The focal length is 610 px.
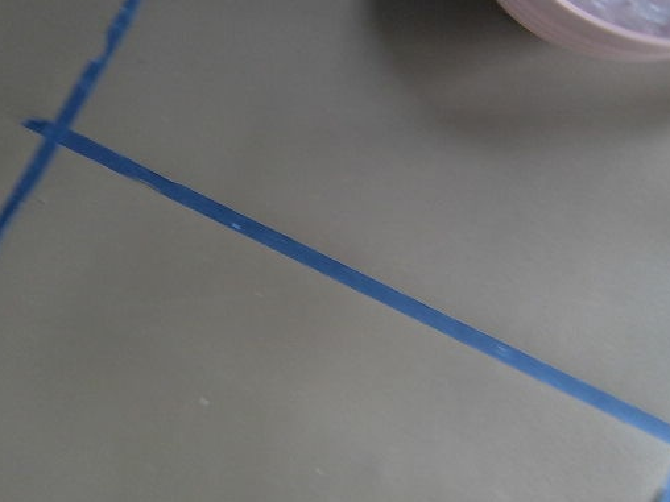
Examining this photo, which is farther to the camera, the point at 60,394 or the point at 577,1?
the point at 60,394

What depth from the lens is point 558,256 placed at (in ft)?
1.14

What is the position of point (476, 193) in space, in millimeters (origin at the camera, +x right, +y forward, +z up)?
(80, 345, 33)

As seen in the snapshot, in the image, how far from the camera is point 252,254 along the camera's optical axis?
0.34 metres

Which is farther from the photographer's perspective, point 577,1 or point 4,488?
point 4,488

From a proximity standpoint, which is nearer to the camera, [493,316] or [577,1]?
[577,1]

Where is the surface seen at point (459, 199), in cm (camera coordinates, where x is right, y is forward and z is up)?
(7.0, 34.4, 2.9)

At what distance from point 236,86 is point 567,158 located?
0.633ft

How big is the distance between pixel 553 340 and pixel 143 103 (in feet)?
0.87

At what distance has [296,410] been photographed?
333 millimetres

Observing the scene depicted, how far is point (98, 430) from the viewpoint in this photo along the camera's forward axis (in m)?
0.33

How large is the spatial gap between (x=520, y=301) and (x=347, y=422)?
117mm

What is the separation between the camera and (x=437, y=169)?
13.55 inches

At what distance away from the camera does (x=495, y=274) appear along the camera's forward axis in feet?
1.13

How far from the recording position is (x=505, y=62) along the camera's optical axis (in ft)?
1.15

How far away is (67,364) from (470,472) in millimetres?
225

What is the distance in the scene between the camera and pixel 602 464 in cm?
34.2

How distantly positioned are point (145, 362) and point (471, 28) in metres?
0.26

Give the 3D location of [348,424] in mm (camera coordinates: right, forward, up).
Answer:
(7, 335, -94)

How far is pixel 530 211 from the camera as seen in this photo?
346mm

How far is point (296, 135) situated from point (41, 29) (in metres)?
0.15
